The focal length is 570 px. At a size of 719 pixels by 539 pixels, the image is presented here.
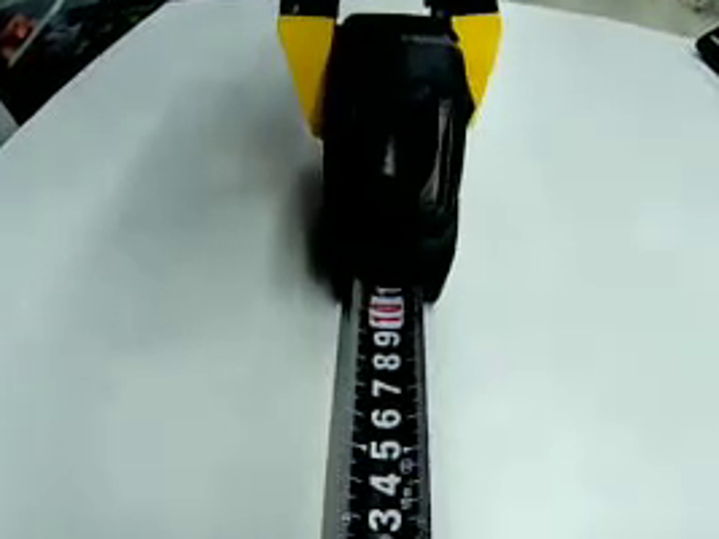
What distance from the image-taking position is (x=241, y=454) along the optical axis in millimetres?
156

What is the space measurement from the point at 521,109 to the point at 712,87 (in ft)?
0.732

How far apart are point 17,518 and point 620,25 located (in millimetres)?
612

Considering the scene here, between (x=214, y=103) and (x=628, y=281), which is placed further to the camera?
(x=214, y=103)

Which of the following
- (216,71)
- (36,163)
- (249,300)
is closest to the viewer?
(249,300)

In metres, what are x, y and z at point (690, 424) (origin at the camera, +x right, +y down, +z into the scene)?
(0.111, 0.050, 0.163)

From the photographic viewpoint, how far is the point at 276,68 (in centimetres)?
36.9

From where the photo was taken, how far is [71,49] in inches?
38.22

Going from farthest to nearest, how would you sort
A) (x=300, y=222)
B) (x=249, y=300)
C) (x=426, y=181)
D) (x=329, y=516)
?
(x=300, y=222) > (x=249, y=300) > (x=426, y=181) > (x=329, y=516)

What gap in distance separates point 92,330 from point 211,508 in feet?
0.284

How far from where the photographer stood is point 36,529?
5.27 inches

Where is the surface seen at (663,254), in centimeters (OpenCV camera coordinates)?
(13.4, -0.9, 22.8)

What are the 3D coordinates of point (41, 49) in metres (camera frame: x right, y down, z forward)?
(-0.615, -0.440, 0.928)

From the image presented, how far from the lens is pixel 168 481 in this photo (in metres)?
0.149

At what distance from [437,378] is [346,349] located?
31 millimetres

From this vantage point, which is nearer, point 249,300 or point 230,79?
point 249,300

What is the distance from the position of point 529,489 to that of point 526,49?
36.1cm

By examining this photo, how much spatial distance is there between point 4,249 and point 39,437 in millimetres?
115

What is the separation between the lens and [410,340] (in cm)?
17.3

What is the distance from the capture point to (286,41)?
19.8 centimetres

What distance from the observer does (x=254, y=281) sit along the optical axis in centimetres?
21.1

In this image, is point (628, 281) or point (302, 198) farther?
point (302, 198)

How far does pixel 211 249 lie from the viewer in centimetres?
22.5
